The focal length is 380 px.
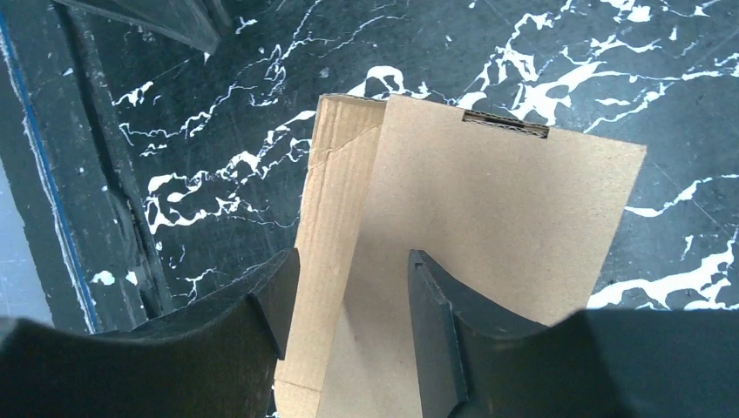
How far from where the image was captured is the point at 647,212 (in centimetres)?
16.7

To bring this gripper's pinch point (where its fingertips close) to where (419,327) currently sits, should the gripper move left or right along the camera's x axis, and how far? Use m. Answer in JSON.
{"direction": "right", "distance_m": 0.022}

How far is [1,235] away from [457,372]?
42.0cm

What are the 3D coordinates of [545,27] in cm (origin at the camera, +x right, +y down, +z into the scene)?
(7.9, -8.4, 16.9)

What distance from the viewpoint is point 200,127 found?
0.239m

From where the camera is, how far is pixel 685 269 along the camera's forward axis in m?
0.166

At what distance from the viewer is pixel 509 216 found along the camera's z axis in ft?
0.445

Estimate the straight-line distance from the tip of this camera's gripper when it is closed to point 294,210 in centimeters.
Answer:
8.7

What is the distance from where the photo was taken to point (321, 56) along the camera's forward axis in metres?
0.205

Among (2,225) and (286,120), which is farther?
(2,225)

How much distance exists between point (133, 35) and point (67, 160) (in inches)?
4.53

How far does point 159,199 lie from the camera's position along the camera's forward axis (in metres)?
0.259

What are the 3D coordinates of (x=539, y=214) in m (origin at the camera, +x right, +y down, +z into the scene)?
(0.060, 0.001, 0.133)

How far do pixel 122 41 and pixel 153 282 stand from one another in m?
0.167

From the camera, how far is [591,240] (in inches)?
5.12

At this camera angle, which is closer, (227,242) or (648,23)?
(648,23)

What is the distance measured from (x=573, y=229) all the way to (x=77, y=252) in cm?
34.8

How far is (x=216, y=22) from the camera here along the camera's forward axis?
22.3 cm

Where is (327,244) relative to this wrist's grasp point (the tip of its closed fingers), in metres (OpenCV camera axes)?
(-0.011, -0.004, 0.013)

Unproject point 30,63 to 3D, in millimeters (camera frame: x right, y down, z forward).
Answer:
(-255, -113, 281)

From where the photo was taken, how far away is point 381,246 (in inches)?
5.90

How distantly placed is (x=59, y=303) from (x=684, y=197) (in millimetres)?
432

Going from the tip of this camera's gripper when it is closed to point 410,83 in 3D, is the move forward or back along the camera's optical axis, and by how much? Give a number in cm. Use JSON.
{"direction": "forward", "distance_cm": 4.3}

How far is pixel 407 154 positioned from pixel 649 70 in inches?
4.48

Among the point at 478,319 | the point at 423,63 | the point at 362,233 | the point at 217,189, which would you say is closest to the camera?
the point at 478,319

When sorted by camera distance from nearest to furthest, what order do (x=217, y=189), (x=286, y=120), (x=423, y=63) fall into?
(x=423, y=63) < (x=286, y=120) < (x=217, y=189)

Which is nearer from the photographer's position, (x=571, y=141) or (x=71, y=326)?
(x=571, y=141)
